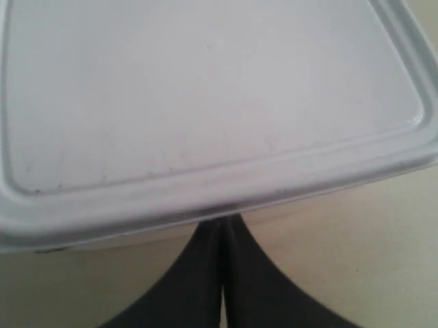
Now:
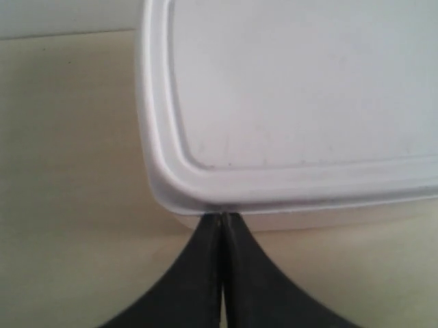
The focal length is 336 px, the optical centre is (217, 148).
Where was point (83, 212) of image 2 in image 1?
out of view
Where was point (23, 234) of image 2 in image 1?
out of view
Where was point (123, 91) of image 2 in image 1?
out of view
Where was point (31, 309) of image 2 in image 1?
out of view
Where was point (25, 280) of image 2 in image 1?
out of view
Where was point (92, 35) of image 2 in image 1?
out of view
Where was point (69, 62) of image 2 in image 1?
out of view
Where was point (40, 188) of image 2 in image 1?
out of view
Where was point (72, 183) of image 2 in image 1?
out of view
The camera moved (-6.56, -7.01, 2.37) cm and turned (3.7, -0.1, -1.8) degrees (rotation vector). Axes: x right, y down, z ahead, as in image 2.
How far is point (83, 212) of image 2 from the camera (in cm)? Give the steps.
Same point in image 1: out of view, so can't triangulate
Depth ≈ 17.9 cm
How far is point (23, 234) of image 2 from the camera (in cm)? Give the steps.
Same point in image 1: out of view, so can't triangulate
Depth ≈ 17.1 cm
